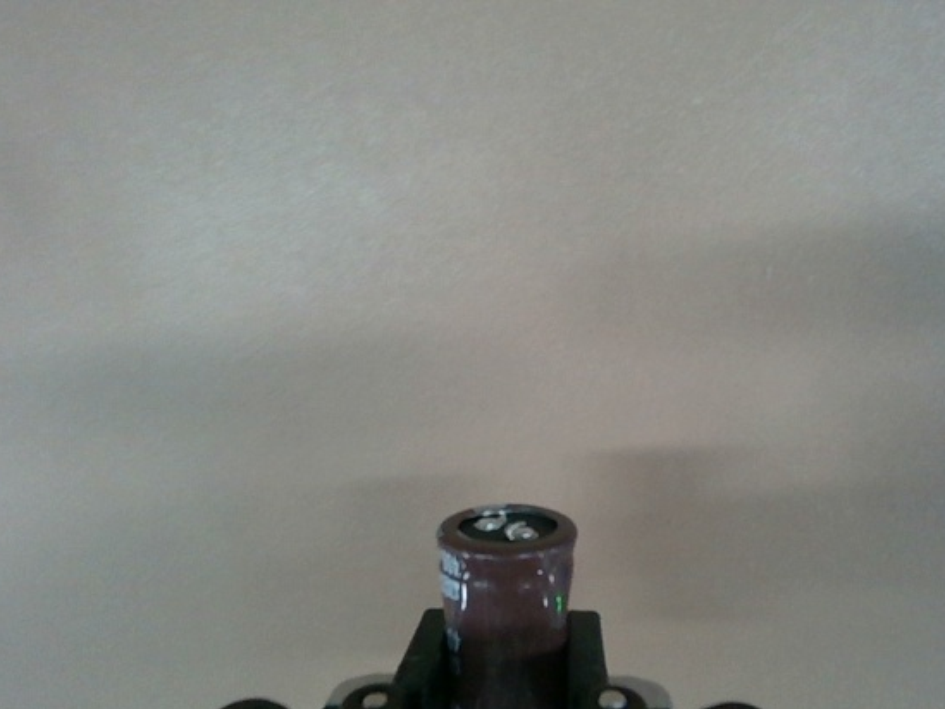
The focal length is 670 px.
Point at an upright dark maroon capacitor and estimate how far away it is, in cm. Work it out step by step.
Position in the image: (505, 622)
Edges: (451, 660), (562, 660)
Span in pixels = 562 − 451 = 111 px
Real span ≈ 2.3 cm
Distance = focal length × real span ÷ span in pixels = 670 × 2.3 ÷ 111 = 13.9 cm
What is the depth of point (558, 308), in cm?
20.4
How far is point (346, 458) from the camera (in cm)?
22.4
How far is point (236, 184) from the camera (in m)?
0.202
